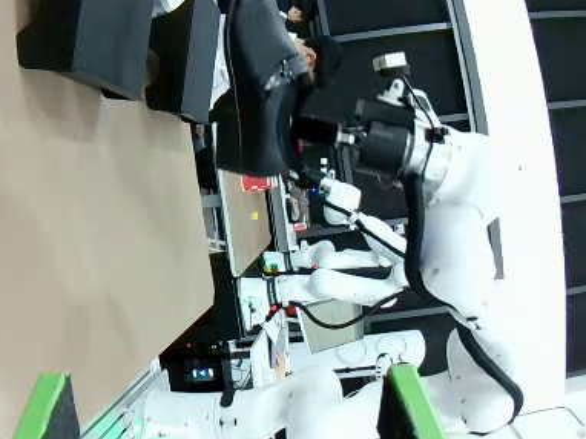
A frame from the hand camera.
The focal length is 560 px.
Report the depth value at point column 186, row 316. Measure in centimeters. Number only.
99.3

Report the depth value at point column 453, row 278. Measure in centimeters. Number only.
66.5

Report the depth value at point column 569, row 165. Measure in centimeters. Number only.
454.8

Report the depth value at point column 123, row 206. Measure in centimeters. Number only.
76.4

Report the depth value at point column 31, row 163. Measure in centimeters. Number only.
52.3

